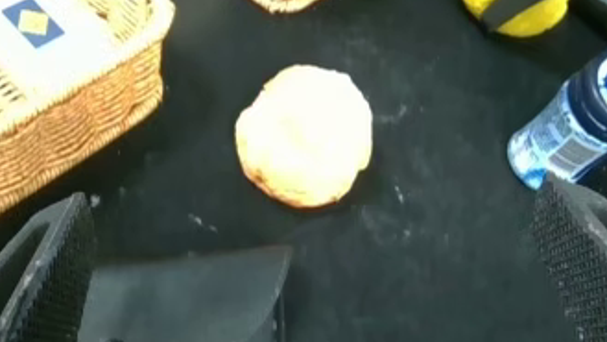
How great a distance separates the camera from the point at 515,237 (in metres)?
0.374

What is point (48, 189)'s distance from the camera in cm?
31.2

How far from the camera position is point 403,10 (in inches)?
17.77

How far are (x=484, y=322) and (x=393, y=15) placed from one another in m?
0.228

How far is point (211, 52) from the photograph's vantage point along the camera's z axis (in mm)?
387

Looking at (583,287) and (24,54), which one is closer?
(583,287)

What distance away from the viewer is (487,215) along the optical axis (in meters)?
0.377

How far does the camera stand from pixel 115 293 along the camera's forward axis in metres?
0.256

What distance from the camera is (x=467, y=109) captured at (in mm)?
418

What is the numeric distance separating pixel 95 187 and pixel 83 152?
0.021m

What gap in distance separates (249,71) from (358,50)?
81 mm

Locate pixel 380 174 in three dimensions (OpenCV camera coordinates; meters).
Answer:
(0.047, 0.003, 0.372)

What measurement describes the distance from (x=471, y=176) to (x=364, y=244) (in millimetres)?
94

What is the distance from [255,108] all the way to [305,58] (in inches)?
3.42

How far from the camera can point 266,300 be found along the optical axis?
0.907 ft

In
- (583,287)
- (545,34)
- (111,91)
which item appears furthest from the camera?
(545,34)

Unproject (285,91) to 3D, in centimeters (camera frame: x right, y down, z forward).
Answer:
(-1.0, -4.2, 32.4)

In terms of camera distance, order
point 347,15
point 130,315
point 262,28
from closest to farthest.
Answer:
point 130,315
point 262,28
point 347,15

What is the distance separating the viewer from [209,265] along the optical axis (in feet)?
0.898

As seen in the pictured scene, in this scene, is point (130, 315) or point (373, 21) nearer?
point (130, 315)

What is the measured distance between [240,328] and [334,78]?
0.475ft

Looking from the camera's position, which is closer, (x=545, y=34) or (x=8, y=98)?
(x=8, y=98)

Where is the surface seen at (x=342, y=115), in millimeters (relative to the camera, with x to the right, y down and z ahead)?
(20, -29, 321)
